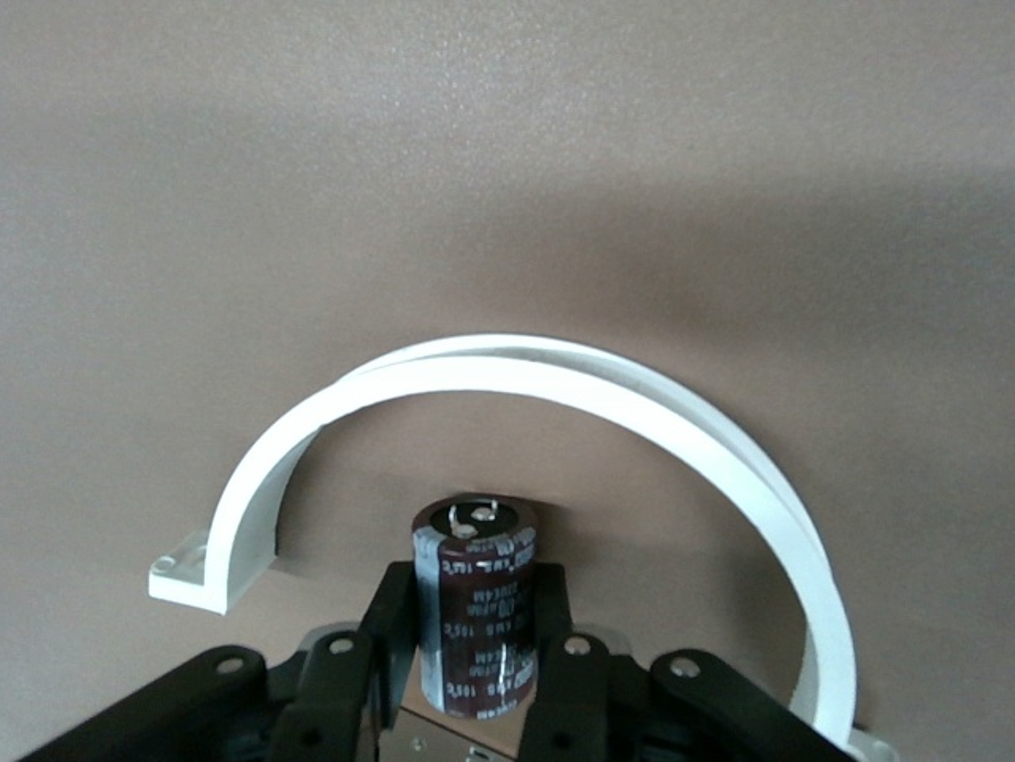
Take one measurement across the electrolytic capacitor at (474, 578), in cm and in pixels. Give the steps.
Physical span ≈ 5.3 cm
Opposite edges: (474, 494), (474, 718)
Span in pixels = 718 - 494 = 224 px
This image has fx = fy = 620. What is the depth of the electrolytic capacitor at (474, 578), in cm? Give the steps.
Distance from the camera = focal length * physical span / span in pixels = 620 * 5.3 / 224 = 14.7 cm
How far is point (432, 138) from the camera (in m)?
0.14
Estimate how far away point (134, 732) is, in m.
0.09
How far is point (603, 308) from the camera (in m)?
0.14
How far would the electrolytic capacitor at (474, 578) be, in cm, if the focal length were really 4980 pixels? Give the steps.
Distance from the camera = focal length * physical span / span in pixels = 4980 * 5.3 / 224 = 117.8 cm
